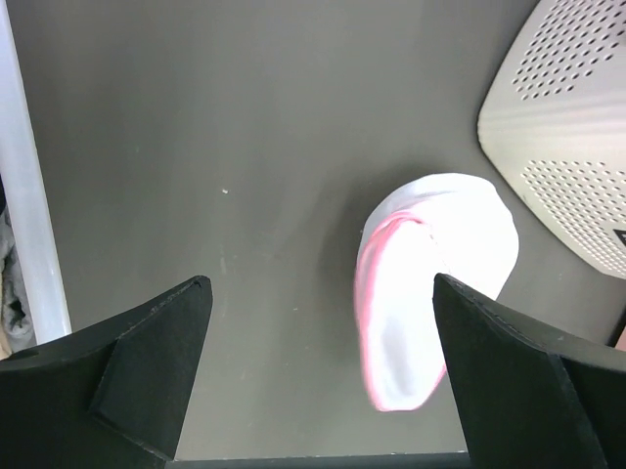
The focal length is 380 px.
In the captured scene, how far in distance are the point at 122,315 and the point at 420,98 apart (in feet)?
1.101

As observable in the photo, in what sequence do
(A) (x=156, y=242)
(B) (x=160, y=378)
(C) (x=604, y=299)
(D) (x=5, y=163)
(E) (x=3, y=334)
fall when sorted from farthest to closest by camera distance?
(C) (x=604, y=299), (A) (x=156, y=242), (E) (x=3, y=334), (D) (x=5, y=163), (B) (x=160, y=378)

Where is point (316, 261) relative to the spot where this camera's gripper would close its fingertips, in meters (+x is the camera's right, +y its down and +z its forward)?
(-0.002, 0.004, 0.193)

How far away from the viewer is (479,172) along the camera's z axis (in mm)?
405

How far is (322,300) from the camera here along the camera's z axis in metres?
0.350

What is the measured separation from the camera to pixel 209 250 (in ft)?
0.991

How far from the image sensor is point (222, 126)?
0.292m

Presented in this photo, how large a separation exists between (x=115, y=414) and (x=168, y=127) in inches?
9.34

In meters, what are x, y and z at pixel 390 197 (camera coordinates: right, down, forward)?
(0.060, -0.031, 0.314)

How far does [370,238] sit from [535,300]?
0.307m

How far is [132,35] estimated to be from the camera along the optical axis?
259 mm

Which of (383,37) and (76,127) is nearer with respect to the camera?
(76,127)

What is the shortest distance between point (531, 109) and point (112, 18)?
0.335 meters

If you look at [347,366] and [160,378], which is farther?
[347,366]

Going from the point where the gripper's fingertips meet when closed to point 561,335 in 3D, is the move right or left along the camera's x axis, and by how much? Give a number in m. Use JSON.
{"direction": "right", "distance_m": 0.054}

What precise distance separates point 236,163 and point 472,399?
9.58 inches

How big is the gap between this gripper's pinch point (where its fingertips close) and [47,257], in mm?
124

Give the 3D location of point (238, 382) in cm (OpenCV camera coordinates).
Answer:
(-6.9, 12.8, 32.9)

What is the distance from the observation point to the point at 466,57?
1.235ft

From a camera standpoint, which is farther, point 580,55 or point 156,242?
point 580,55

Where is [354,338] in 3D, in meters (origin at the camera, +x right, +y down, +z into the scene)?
(0.036, 0.101, 0.372)

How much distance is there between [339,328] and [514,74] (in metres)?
0.298

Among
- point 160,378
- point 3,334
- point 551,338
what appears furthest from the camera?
point 3,334

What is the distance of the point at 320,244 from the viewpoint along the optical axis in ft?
1.119

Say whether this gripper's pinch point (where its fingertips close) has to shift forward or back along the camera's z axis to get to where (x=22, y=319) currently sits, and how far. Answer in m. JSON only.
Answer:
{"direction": "forward", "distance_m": 0.053}

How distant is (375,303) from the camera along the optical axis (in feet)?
0.893

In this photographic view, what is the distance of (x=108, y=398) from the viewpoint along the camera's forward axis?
3.11 inches
